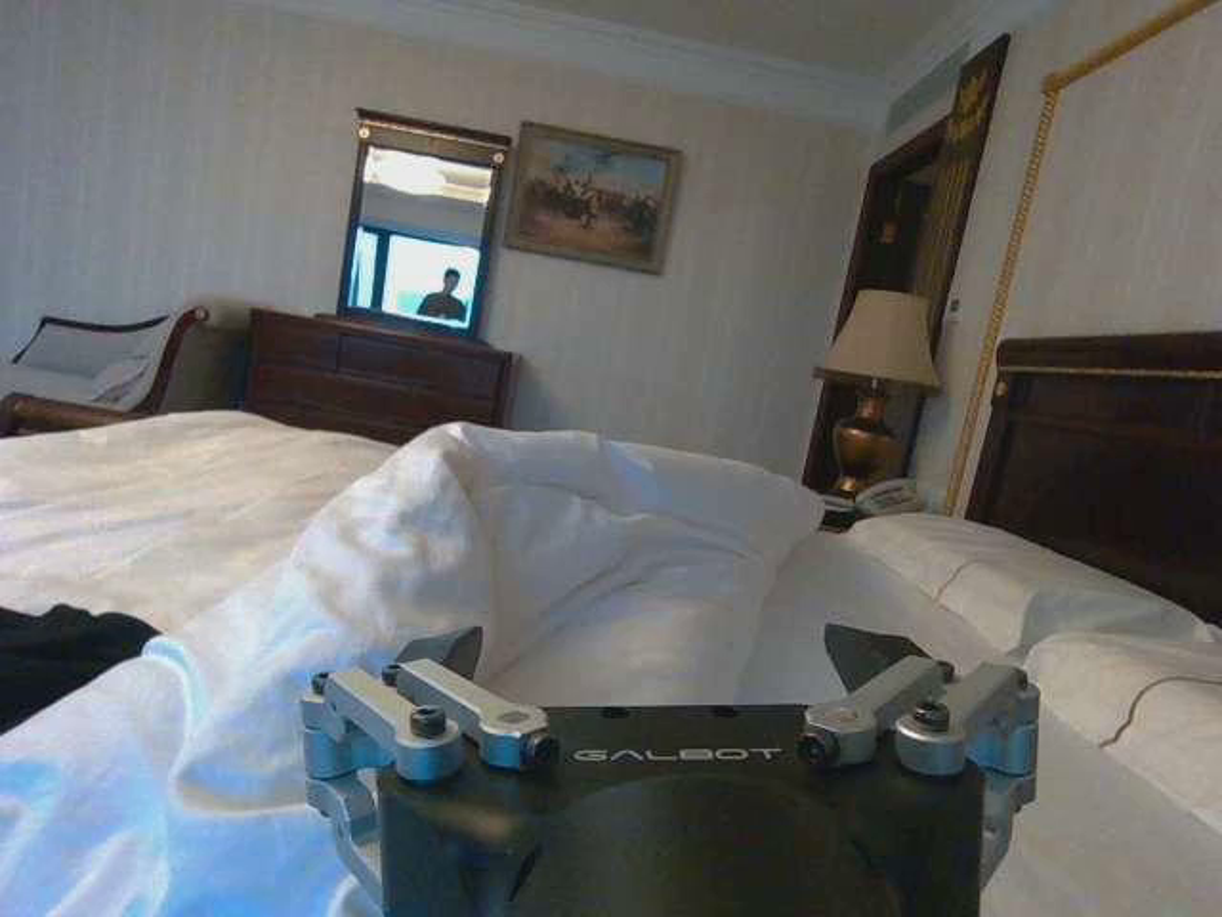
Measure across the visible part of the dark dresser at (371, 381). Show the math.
Physical size ~ 115.4 cm
Edges: (250, 361), (508, 405)
Size in pixels = sqrt((508 - 250)**2 + (405 - 361)**2) = 262 px
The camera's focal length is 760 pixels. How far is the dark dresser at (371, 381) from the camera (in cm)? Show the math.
Distance = focal length * physical size / size in pixels = 760 * 115.4 / 262 = 334.7 cm
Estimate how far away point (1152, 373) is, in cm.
157.9
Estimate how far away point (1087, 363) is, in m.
1.78
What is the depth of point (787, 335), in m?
3.85
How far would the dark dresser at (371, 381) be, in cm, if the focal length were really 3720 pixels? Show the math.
Distance = focal length * physical size / size in pixels = 3720 * 115.4 / 262 = 1638.5 cm
